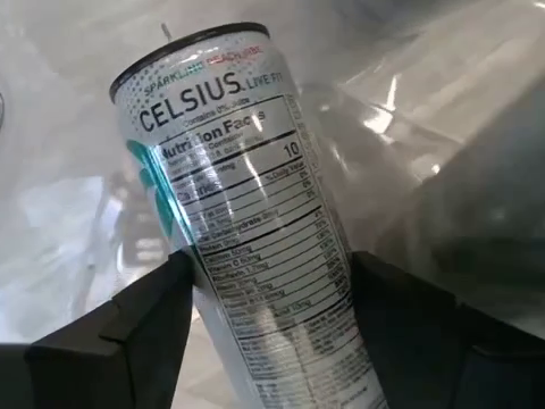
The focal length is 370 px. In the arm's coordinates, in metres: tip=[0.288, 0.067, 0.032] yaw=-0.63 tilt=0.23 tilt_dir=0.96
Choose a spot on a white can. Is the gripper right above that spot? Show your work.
White can: at (240, 216)
Where the gripper would land: (277, 272)
Gap right in the image ≈ -0.011 m
Gap up in the image ≈ 0.020 m
Image right, in the arm's axes = (cos(yaw), sin(yaw)) = (cos(-0.63), sin(-0.63)) = (0.808, -0.589)
Image up, in the arm's axes = (-sin(yaw), cos(yaw)) = (0.589, 0.808)
Move = gap right × image right + gap up × image up = -0.011 × (0.808, -0.589) + 0.020 × (0.589, 0.808) = (0.003, 0.023) m
New position = tip + move = (0.288, 0.067) + (0.003, 0.023) = (0.291, 0.090) m
Length of the move = √(0.003² + 0.023²) = 0.023 m
Lined up (within 0.02 m)? 0.023 ≥ 0.02, so no
